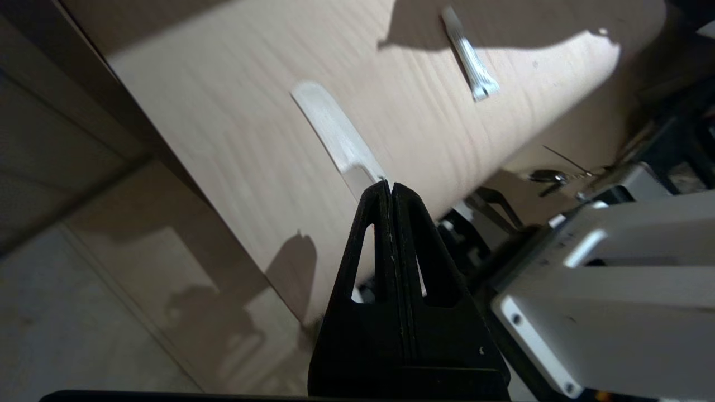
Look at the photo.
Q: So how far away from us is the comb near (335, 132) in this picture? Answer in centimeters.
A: around 25.0 cm
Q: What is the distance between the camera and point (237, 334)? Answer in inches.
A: around 40.1 in
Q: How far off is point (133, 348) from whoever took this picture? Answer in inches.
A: around 38.0 in
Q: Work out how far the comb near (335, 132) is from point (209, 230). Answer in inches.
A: around 34.7 in
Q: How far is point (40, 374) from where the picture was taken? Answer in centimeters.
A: around 91.2 cm
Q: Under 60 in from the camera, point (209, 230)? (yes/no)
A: yes
